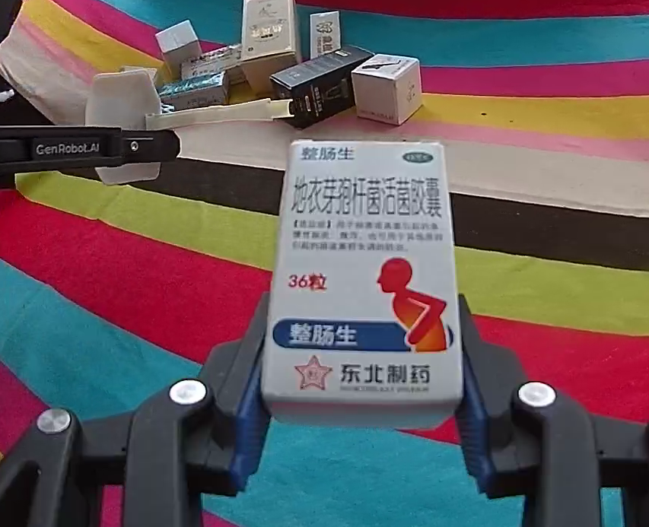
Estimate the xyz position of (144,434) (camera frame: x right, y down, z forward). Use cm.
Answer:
(-3.1, 3.0, 7.3)

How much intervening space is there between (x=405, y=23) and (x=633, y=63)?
22.6cm

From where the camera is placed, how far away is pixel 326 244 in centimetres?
10.3

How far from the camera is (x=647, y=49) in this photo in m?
0.29

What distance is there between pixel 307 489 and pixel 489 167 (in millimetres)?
225

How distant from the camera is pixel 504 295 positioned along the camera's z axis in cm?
21.9

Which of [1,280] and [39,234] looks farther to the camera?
[39,234]

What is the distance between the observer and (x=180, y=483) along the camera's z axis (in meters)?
0.06

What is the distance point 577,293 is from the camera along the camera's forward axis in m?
0.21

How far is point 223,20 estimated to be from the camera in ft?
1.53

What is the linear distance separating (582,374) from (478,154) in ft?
0.57

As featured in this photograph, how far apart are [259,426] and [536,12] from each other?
43.4cm

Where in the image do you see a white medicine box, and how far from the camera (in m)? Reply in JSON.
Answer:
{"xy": [367, 276], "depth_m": 0.098}

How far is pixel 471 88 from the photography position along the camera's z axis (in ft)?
1.18

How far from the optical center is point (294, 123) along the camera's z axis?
366 millimetres

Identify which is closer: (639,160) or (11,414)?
(11,414)

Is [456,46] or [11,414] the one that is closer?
[11,414]

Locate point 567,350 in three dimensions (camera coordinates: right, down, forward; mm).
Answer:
(108, 44, 189)
